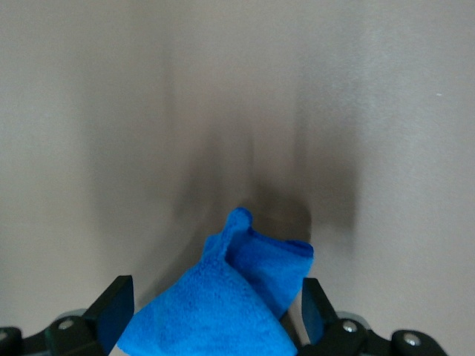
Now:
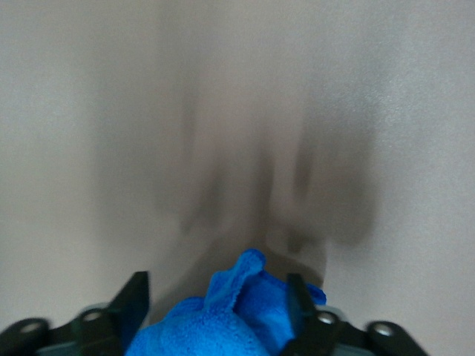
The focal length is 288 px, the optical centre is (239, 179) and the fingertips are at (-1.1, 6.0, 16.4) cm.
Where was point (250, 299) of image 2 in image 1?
[243, 254]
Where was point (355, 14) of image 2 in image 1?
out of view
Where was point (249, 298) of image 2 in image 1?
[241, 254]
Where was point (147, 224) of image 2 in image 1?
[142, 210]
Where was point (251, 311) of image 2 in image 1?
[245, 265]
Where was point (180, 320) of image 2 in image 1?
[180, 279]
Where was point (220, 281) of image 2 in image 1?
[213, 241]
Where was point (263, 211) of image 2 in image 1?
[248, 181]
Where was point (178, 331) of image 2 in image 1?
[179, 288]
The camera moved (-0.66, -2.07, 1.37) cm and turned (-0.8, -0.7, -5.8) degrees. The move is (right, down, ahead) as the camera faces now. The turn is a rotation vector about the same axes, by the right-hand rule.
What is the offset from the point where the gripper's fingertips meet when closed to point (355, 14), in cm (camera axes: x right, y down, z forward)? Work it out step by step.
In image 1: out of view, so can't triangulate
Depth: about 15.7 cm
Right of the camera = (x - centre x) * depth / focal length = (355 - 239) * 15.7 / 288 = 6.3 cm
Down from the camera = (y - centre y) * depth / focal length = (14 - 179) * 15.7 / 288 = -9.0 cm
From the fingertips = (right, down, depth) - fingertips = (6.3, -9.0, 15.7) - (-1.1, 6.0, 16.4) = (7.4, -15.0, -0.7) cm
Is that point where the fingertips would close? no
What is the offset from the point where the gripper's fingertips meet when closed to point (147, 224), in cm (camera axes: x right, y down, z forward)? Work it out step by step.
In image 1: (142, 210)
Lens distortion: small
With the camera's turn undone = (142, 210) rotated by (0.8, 0.7, 5.8) degrees = (144, 196)
Disparity in y = 196 - 224 = -28 px
Pixels from centre = 196 - 179 = 17 px
Depth = (focal length * move down - pixels from centre * move ahead) / disparity = (288 * (-2.07) - 17 * 1.37) / (-28) = (-596.16 - 23.29) / (-28) = -619.45 / (-28) = 22.1 cm
Right of the camera = (x - centre x) * depth / focal length = (147 - 239) * 22.1 / 288 = -7.1 cm
Down from the camera = (y - centre y) * depth / focal length = (224 - 179) * 22.1 / 288 = 3.5 cm
From the fingertips = (right, down, depth) - fingertips = (-7.1, 3.5, 22.1) - (-1.1, 6.0, 16.4) = (-6.0, -2.5, 5.7) cm
Is that point where the fingertips would close? no
